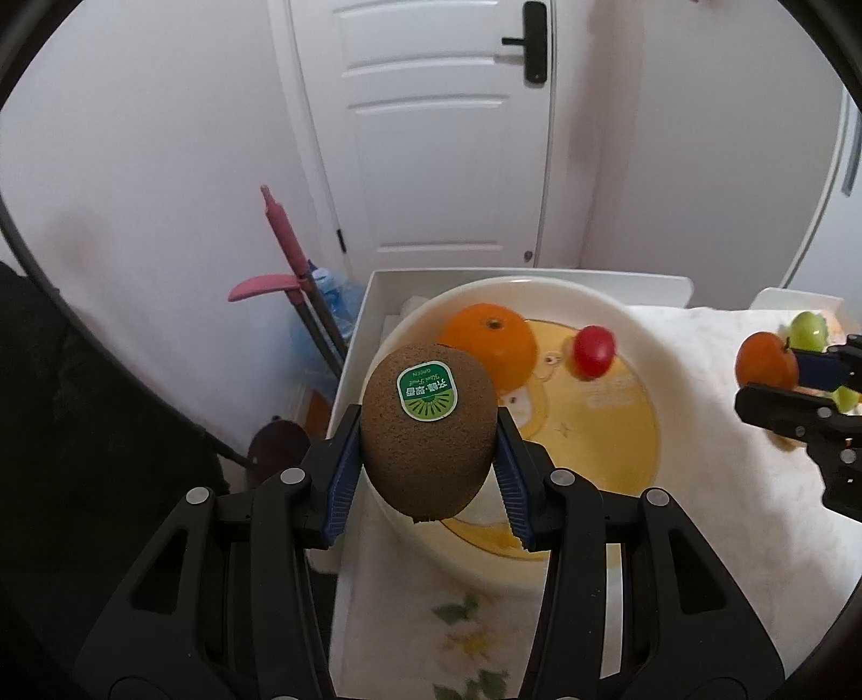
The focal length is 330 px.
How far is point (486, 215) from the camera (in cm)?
111.1
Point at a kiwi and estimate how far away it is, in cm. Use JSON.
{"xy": [426, 457], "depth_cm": 8.9}
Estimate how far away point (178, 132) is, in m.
0.413
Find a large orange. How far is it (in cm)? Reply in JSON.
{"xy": [489, 331], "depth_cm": 17.3}
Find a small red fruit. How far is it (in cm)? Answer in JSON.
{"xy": [593, 348], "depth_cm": 18.6}
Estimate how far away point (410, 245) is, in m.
1.236
